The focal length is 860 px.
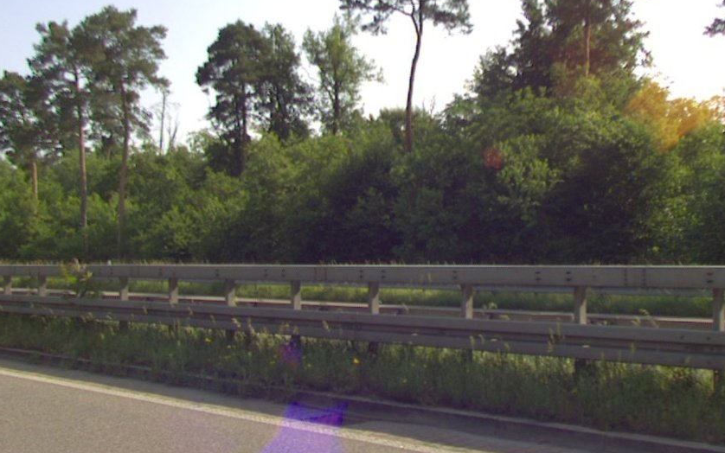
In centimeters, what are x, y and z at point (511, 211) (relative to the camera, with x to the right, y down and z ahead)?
(641, -61, 3681)

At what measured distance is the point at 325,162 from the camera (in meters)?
46.2

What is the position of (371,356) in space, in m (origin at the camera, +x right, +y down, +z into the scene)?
(0.11, 1.41, 9.55)

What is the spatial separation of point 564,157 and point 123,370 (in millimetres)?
31417

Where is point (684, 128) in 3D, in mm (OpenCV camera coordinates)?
(14838, -4379, 39393)

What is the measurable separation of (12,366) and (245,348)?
13.1ft

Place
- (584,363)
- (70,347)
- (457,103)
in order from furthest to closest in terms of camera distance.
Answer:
(457,103), (70,347), (584,363)

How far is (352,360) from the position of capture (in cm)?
959

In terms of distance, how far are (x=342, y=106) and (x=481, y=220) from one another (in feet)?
122

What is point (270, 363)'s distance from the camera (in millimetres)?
9473

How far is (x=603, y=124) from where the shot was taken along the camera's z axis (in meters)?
39.6

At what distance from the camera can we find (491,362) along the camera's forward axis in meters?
8.56

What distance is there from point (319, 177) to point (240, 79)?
78.5 ft

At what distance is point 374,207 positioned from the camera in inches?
1667

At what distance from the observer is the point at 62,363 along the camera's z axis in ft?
38.6

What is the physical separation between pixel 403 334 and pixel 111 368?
428 centimetres

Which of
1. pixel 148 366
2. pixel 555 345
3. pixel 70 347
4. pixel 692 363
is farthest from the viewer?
pixel 70 347

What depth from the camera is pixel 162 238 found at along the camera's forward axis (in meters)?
57.1

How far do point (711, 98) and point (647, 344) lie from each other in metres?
41.3

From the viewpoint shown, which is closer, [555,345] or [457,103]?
[555,345]

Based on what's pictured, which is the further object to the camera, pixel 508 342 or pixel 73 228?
pixel 73 228

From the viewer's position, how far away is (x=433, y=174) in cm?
4051

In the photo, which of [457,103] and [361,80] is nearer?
[457,103]
